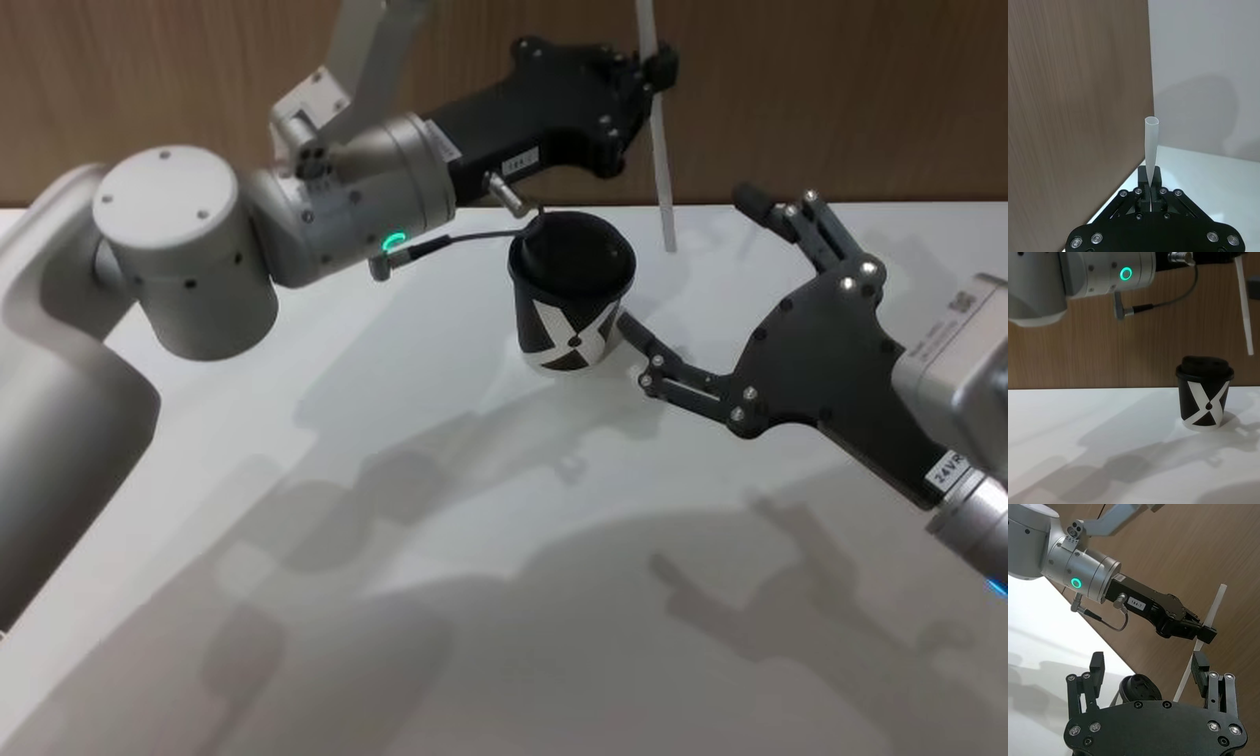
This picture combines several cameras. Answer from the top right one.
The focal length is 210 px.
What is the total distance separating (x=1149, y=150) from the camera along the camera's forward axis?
0.147 m

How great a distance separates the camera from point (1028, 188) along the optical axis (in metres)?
0.325

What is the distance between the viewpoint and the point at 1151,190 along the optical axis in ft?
0.486

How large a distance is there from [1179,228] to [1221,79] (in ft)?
1.767

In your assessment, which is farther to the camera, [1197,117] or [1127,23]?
[1197,117]

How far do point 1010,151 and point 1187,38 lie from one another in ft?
1.627

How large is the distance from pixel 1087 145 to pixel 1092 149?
2.3cm

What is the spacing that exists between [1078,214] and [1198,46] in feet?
1.677

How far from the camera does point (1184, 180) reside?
0.580m

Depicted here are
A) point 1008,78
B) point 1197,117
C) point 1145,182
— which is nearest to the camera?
point 1145,182

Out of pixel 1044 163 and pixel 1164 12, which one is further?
pixel 1164 12

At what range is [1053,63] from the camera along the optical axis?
13.21 inches

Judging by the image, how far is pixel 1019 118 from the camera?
29.8cm

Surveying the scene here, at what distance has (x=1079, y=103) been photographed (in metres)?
0.399

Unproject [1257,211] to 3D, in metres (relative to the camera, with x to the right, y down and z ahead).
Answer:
(0.284, 0.196, 0.459)

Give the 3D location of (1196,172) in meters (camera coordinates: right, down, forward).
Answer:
(0.186, 0.140, 0.610)

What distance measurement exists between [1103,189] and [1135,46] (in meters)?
0.377

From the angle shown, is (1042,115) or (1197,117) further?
(1197,117)

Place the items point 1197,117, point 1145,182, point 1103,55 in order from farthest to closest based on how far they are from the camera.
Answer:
1. point 1197,117
2. point 1103,55
3. point 1145,182

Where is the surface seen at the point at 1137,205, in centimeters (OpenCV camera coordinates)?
(0.2, 5.5, 14.2)

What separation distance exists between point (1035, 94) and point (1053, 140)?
0.085 meters

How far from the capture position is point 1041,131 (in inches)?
13.08

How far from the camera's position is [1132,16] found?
20.11 inches
